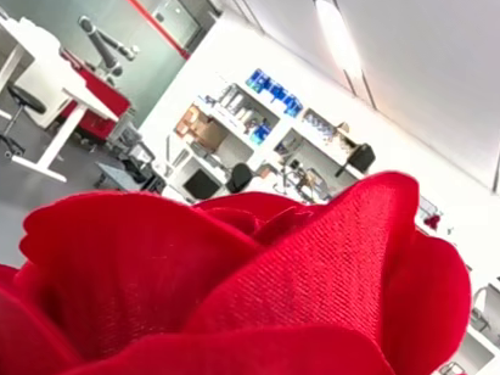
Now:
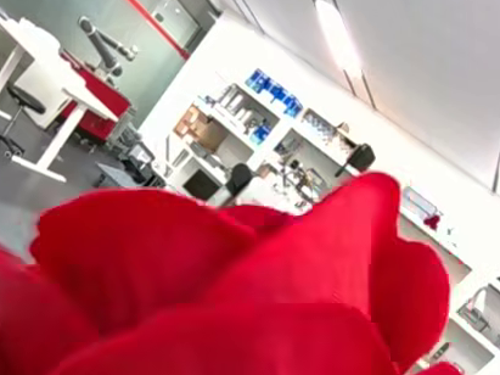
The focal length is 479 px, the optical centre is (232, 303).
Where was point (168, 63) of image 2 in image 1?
[168, 63]
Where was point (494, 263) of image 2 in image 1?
[494, 263]
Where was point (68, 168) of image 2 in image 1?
[69, 168]
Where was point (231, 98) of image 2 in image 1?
[232, 97]
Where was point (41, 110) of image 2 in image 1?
[42, 109]
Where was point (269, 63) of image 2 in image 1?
[269, 63]
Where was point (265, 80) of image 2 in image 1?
[266, 80]
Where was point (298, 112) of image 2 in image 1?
[298, 112]
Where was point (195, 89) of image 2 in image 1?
[195, 89]
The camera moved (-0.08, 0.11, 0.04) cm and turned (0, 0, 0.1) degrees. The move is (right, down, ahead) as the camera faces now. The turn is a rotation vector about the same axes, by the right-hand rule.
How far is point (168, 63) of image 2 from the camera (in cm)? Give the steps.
Same point in image 1: (168, 63)
Lens distortion: small
Without the rotation = (168, 63) rotated by (0, 0, -0.1) degrees = (168, 63)
Shift in x = 168 - 168 = 0 px, too small to triangulate
Estimated depth ≈ 567.5 cm
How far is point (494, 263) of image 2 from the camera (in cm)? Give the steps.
Same point in image 1: (494, 263)
Lens distortion: small
Without the rotation = (494, 263) rotated by (0, 0, -0.1) degrees = (494, 263)
Shift in x = 494 - 494 = 0 px, too small to triangulate
Estimated depth ≈ 492.4 cm
